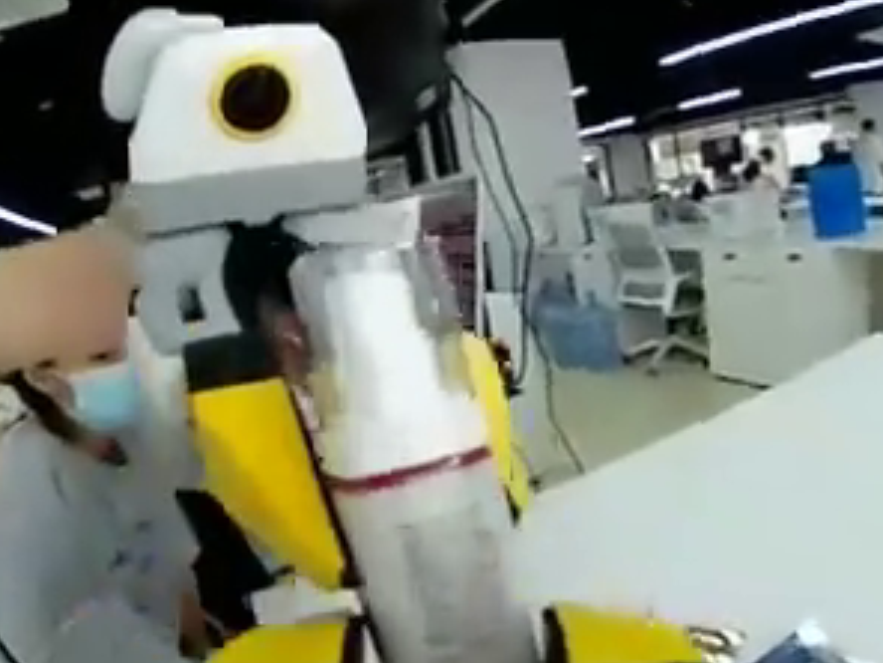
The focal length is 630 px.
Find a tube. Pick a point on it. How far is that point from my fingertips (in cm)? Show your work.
Where the fingertips would meet: at (509, 589), depth ≈ 12.8 cm
Tube: at (392, 413), depth ≈ 9.9 cm
Ahead = object depth - fingertip depth = 9.9 - 12.8 = -2.9 cm
Right of the fingertips ≈ -2.2 cm
Down from the fingertips ≈ -4.3 cm
Straight-line distance = sqrt(ahead^2 + right^2 + down^2) = sqrt((-2.9)^2 + (-2.2)^2 + (-4.3)^2) = 5.6 cm
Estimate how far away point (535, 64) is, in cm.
475.8
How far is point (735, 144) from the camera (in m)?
4.930
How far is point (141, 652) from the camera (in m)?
0.295
